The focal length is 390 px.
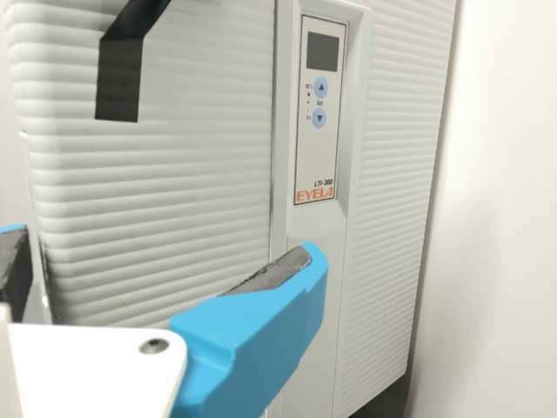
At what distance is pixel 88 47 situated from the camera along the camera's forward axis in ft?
0.567

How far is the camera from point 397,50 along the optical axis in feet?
0.913

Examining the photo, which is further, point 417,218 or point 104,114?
point 417,218

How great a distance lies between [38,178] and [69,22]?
6.9 centimetres

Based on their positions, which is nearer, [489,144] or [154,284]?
[154,284]

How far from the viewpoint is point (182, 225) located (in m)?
0.219

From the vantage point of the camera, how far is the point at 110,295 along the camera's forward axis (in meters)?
0.207

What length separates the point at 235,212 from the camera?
23.6cm

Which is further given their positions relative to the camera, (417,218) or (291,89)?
(417,218)

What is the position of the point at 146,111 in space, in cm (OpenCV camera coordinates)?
(-6.5, -4.8, 19.4)

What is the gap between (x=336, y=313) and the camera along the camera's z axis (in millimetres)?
308

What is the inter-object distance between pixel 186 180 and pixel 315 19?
4.95 inches

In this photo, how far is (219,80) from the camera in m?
0.212

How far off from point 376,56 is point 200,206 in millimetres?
159

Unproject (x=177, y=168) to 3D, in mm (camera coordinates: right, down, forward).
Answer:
(-54, -21, 210)

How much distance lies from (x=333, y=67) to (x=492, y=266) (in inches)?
8.37

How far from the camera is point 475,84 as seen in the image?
1.042ft

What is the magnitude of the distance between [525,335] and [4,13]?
39.0cm

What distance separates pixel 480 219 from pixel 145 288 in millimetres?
271

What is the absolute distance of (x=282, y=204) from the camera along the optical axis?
0.831 feet

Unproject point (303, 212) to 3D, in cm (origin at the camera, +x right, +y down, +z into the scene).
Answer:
(1.7, 0.3, 27.0)
